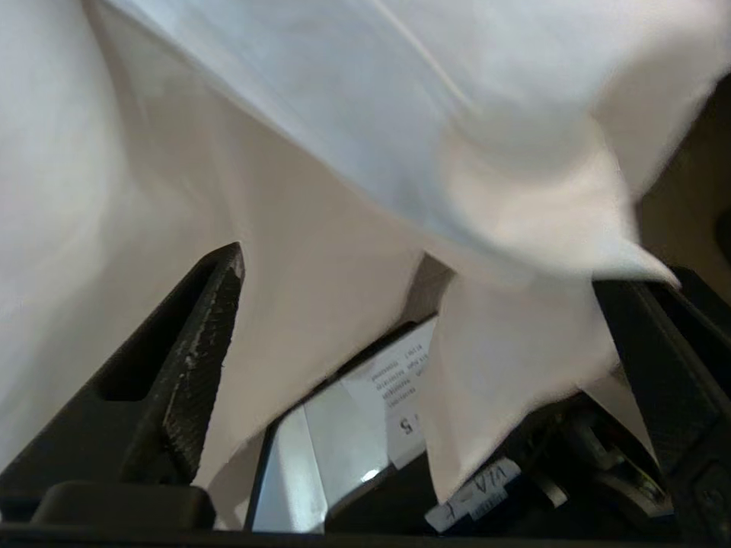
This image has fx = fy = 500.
The distance from the camera to pixel (x=535, y=452) is 49.9cm.
The estimated depth of pixel (x=640, y=514) from the camera is 32.0cm.
From the look of it, pixel (x=569, y=447) is 53.1cm from the camera.
